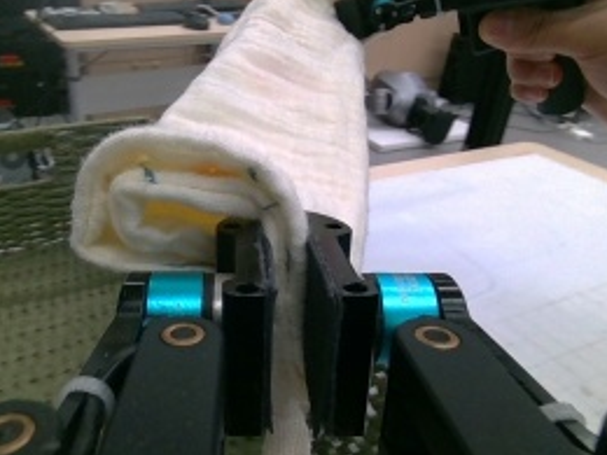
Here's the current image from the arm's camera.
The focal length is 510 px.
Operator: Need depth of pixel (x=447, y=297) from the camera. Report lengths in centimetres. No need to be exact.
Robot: approximately 9 cm
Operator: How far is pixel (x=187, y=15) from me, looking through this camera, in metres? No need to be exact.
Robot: approximately 1.66 m
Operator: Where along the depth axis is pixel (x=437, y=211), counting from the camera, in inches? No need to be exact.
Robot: approximately 24 in
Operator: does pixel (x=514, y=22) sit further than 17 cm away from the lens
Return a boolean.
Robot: true
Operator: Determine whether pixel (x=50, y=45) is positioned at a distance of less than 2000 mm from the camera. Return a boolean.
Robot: false
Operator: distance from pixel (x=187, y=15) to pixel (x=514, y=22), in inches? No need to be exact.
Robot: approximately 62 in
